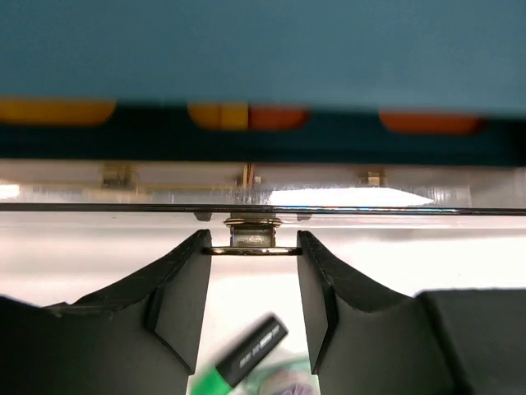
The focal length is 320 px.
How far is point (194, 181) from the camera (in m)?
0.224
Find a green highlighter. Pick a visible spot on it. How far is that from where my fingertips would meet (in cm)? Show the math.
Where the fingertips would meet: pixel (252, 237), depth ≈ 14.9 cm
Green highlighter: pixel (223, 378), depth ≈ 29.0 cm
Forward = object depth - fingertip depth = 29.0 - 14.9 = 14.1 cm
Right of the fingertips ≈ -3.2 cm
Down from the fingertips ≈ 14.3 cm
Distance = sqrt(forward^2 + right^2 + down^2) = sqrt(14.1^2 + (-3.2)^2 + 14.3^2) = 20.3 cm
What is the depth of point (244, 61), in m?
0.104
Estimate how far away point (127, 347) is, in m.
0.061
